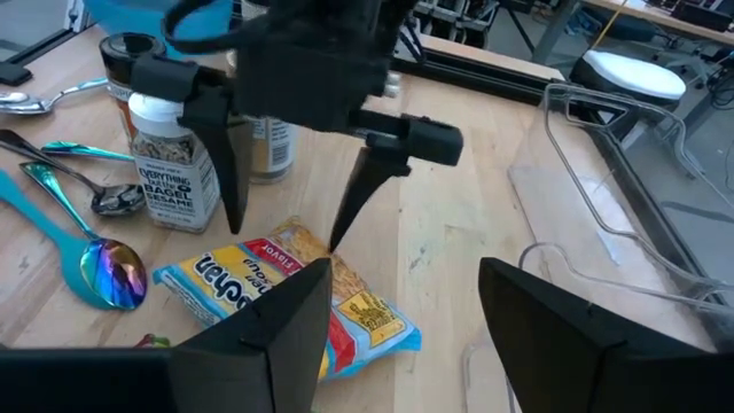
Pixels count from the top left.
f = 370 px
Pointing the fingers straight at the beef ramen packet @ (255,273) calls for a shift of 8 cm left and 7 cm down.
